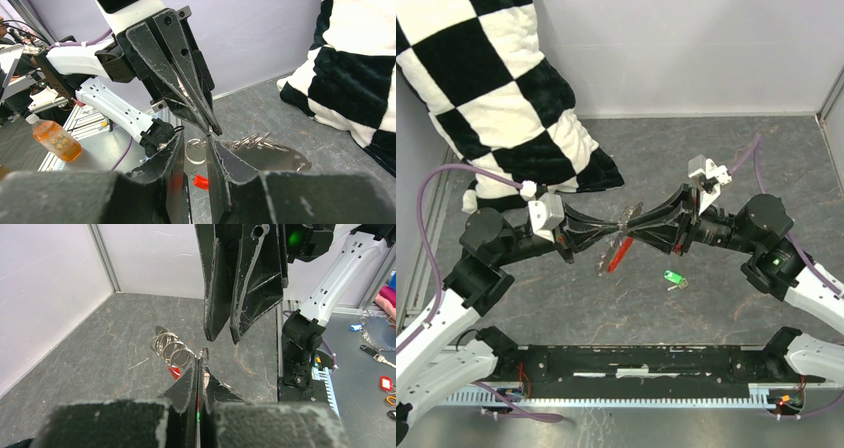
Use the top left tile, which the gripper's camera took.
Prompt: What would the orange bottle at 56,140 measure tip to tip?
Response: 0.181 m.

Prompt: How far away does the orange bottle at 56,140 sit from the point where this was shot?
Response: 0.679 m.

